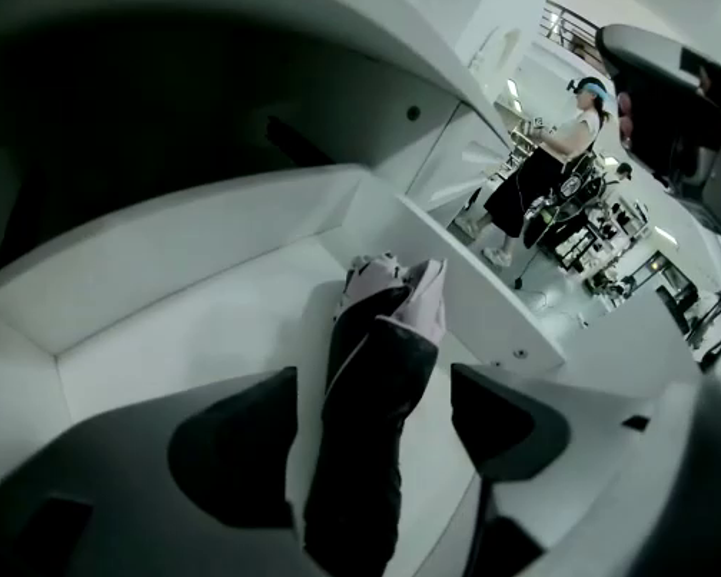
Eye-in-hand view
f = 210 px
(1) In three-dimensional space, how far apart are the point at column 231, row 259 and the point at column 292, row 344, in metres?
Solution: 0.094 m.
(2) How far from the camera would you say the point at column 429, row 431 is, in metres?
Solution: 0.161 m.
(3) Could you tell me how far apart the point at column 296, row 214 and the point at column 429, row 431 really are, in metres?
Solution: 0.227 m.
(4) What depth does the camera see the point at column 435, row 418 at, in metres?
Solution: 0.168 m.
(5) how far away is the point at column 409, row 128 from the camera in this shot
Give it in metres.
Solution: 0.178 m.
